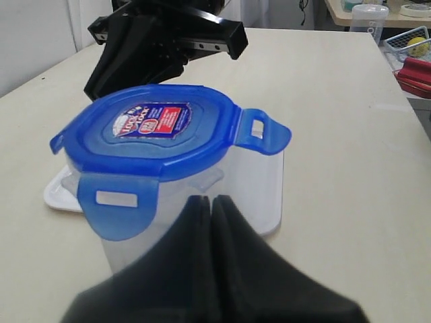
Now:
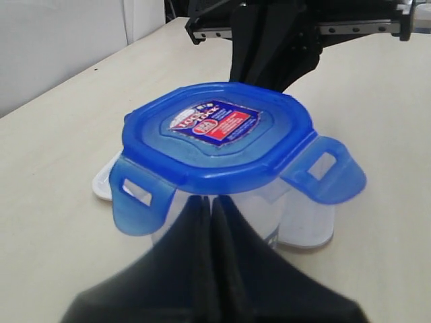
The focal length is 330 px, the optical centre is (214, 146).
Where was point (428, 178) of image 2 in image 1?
[364, 164]
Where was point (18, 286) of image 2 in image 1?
out of view
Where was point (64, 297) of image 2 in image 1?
[22, 309]
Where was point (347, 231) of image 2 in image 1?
[294, 217]
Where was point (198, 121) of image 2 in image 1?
[138, 123]
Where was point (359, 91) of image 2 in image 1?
[302, 88]
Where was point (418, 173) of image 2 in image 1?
[355, 159]
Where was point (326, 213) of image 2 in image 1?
[275, 203]
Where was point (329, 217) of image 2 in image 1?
[277, 205]
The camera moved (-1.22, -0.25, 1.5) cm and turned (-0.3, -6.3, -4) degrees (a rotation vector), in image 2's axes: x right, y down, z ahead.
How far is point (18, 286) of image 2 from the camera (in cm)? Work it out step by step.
In image 1: out of view, so can't triangulate
Depth by eye ≈ 28.3 cm
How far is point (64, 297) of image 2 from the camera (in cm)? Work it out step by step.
In image 1: (22, 309)
Lens distortion: small
Without the rotation = (22, 309) rotated by (0.3, 6.3, 4) degrees = (58, 286)
Parallax in y = 286 - 297 = -11 px
Pixels from centre = 286 - 146 = 140 px
Depth = (focal length * move down - pixels from centre * move ahead) / parallax = (330 * (-0.25) - 140 * 1.5) / (-11) = (-82.5 - 210) / (-11) = -292.5 / (-11) = 26.6 cm
